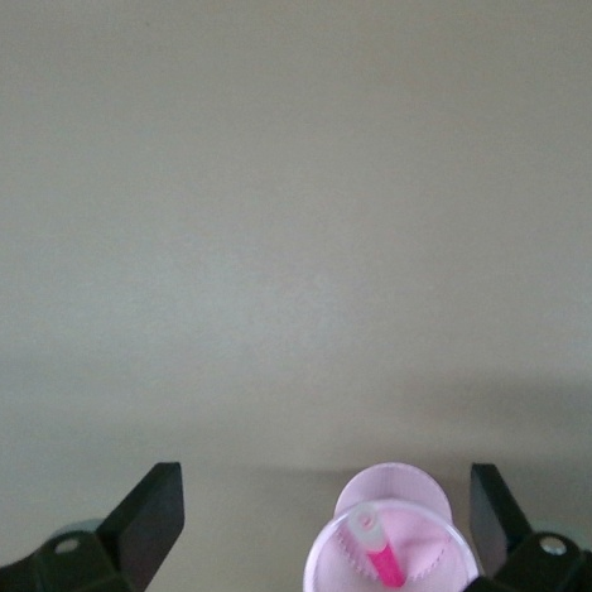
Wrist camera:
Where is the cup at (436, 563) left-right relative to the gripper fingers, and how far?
Right: 6.2 centimetres

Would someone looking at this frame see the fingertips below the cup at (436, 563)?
No

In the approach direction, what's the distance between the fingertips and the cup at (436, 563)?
~14.9 centimetres

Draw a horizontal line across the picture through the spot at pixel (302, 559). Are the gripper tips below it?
No

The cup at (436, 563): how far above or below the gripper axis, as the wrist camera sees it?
Down: 12.1 centimetres

